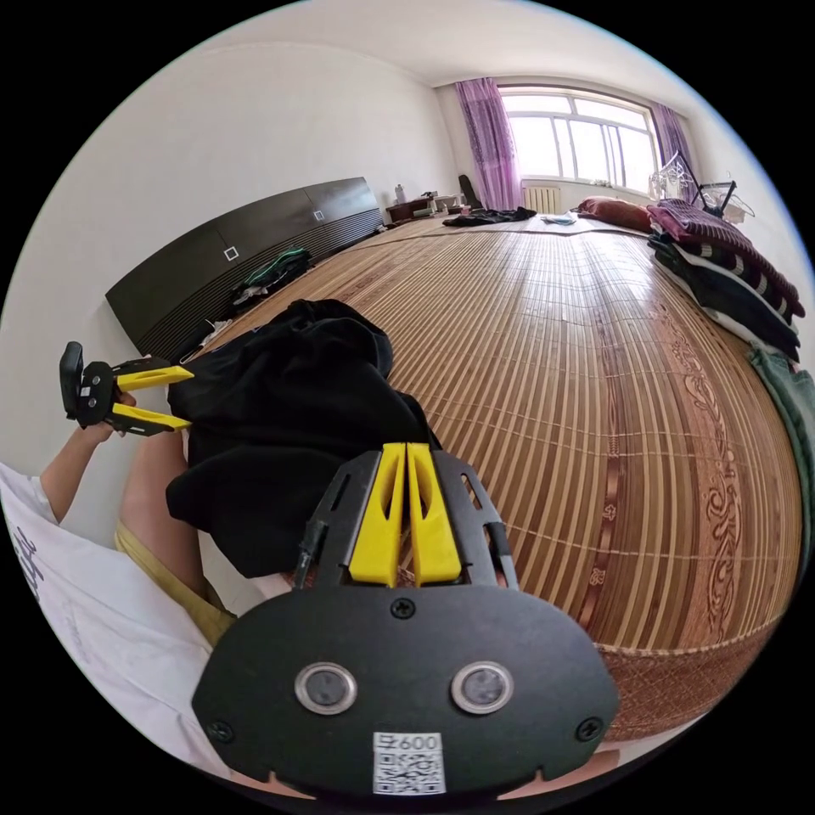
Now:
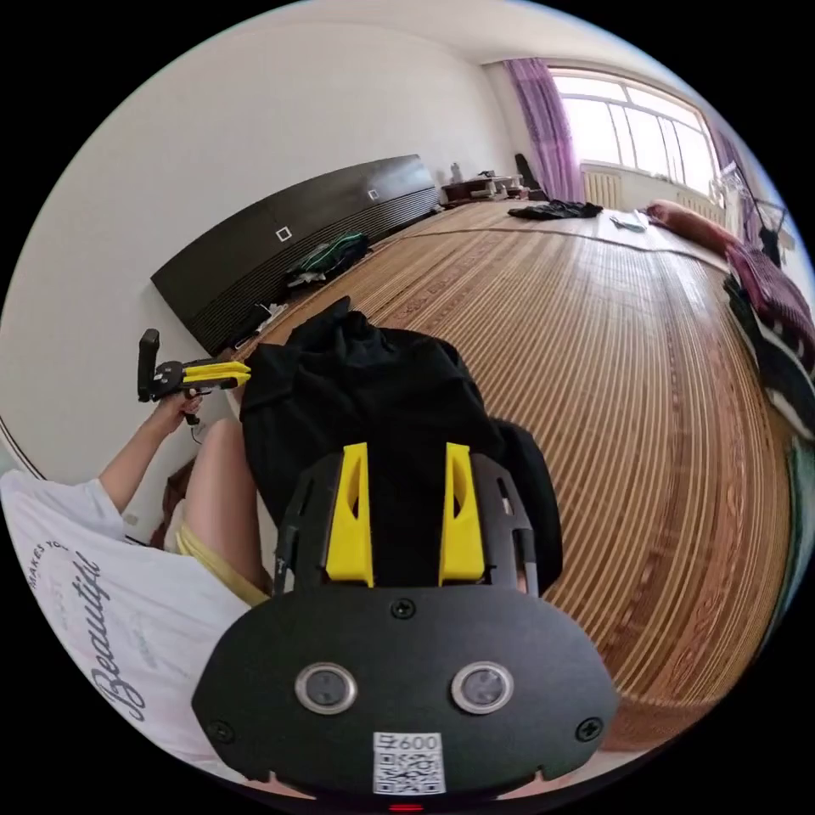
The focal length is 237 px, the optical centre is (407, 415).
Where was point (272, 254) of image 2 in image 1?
[219, 272]
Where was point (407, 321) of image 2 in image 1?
hidden
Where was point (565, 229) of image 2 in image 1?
[494, 228]
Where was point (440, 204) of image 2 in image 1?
[383, 224]
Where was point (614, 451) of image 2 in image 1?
[533, 372]
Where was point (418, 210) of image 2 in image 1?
[361, 231]
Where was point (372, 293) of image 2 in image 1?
[306, 296]
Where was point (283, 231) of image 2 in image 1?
[230, 250]
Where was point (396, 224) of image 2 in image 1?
[339, 244]
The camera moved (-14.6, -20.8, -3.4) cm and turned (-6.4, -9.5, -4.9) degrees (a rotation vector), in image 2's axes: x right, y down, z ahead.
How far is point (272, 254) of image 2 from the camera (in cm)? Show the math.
In image 1: (219, 272)
Lens distortion: too large to triangulate
Estimated depth ~ 220.6 cm
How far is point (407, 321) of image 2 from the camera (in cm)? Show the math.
In image 1: hidden, so can't triangulate
Estimated depth ~ 109.9 cm
